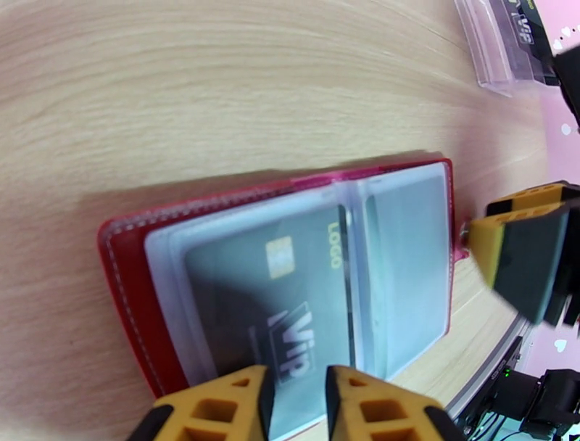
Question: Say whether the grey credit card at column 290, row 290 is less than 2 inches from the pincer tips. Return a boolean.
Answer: true

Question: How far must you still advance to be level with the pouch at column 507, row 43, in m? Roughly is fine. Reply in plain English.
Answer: The gripper's remaining advance to be level with the pouch at column 507, row 43 is 0.15 metres.

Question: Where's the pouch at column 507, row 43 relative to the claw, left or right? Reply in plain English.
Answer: In the photo, the pouch at column 507, row 43 is found to the right of the gripper.

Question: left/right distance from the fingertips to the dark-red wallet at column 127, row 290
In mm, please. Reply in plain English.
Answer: Measured sideways from the fingers, the position of the dark-red wallet at column 127, row 290 is 44 millimetres left.

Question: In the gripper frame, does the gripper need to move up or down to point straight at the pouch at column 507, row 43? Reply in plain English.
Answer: In the gripper's frame, the vertical direction toward the pouch at column 507, row 43 is up.

